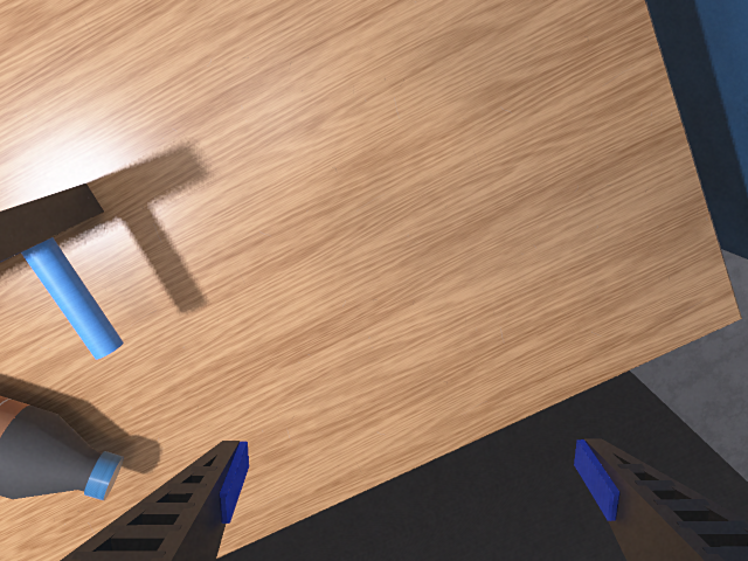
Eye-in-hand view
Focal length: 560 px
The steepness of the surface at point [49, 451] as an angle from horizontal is 56 degrees.
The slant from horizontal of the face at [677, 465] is 90 degrees.
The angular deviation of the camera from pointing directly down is 18 degrees.
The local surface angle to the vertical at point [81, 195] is 0 degrees.
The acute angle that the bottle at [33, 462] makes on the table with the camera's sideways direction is 23 degrees.
